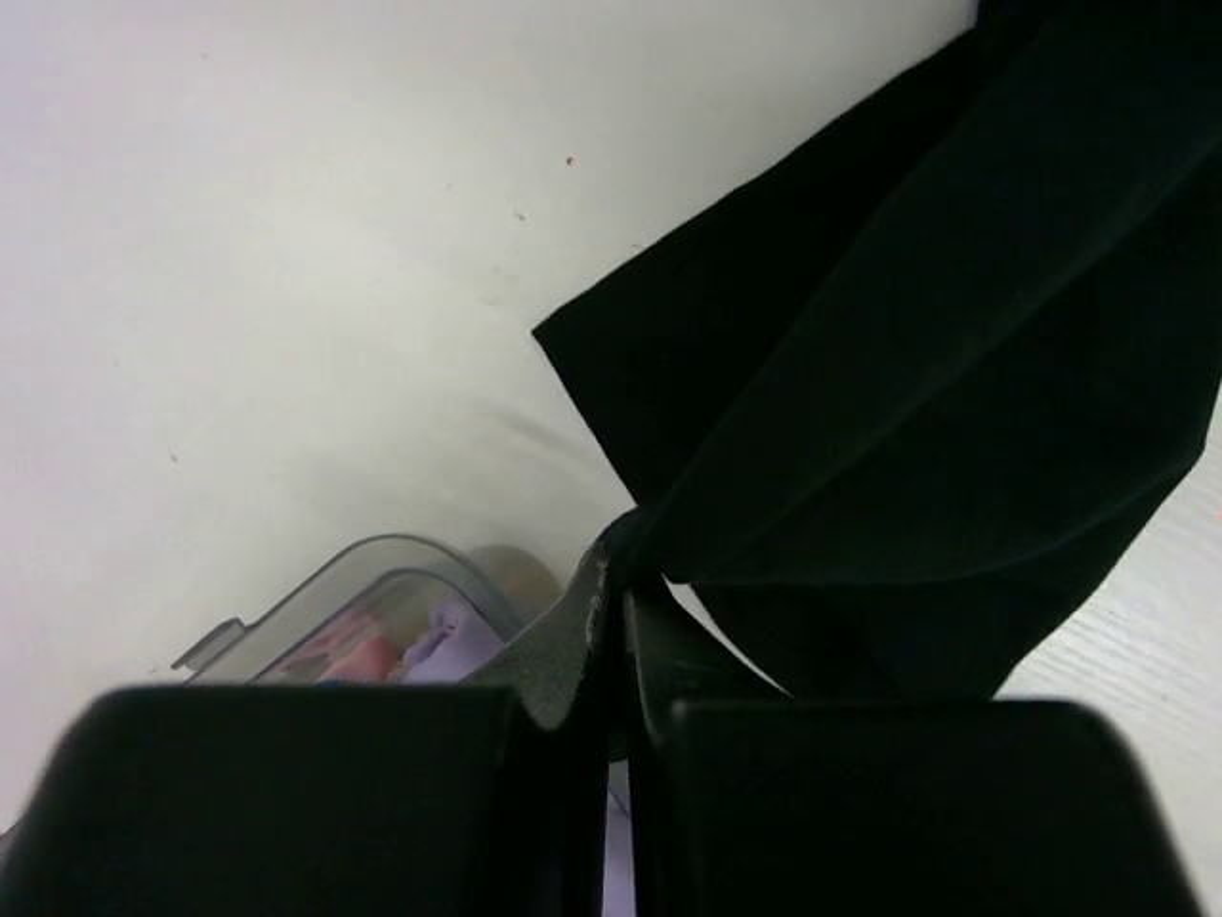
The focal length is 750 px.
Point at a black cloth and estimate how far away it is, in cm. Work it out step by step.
Position in the image: (902, 390)
Edge pixels: (817, 135), (1120, 553)
Apparent span = sqrt((1120 - 817)**2 + (553 - 135)**2) = 516 px
True span ~ 17.7 cm
Distance = focal length * true span / apparent span = 750 * 17.7 / 516 = 25.7 cm
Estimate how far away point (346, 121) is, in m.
0.317
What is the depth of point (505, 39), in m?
0.290
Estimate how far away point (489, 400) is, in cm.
32.1
